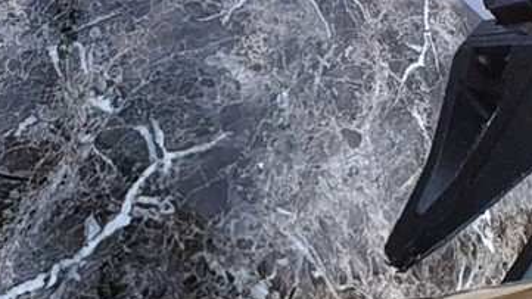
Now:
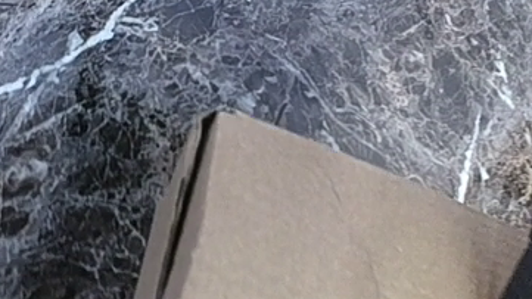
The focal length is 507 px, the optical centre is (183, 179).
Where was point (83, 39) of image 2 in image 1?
[100, 225]
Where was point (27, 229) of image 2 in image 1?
out of view
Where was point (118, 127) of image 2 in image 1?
out of view
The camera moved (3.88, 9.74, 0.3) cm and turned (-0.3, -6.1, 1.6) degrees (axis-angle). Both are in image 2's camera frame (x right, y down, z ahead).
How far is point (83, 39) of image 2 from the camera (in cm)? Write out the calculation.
In image 1: (100, 225)
Lens distortion: too large to triangulate
Estimated depth: about 25.8 cm
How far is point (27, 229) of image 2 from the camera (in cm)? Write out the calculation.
In image 1: out of view, so can't triangulate
Estimated depth: about 21.2 cm
